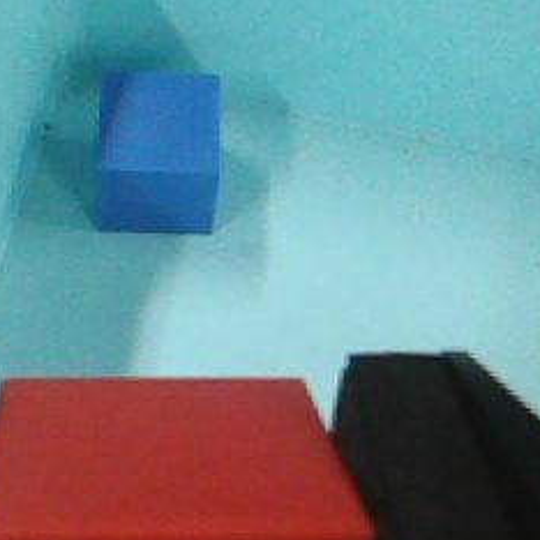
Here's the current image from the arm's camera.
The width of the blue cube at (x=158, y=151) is 36 mm.
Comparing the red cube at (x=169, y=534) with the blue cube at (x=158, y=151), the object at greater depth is the blue cube.
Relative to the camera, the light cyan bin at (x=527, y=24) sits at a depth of 323 mm.
